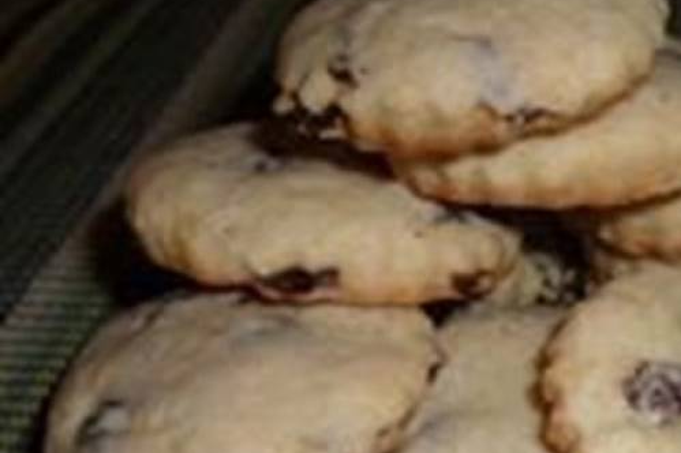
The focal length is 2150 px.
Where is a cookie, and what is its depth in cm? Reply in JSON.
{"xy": [306, 225], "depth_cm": 34.3}
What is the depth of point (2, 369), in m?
0.383
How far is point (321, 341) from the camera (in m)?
0.334
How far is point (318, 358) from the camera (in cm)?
33.1
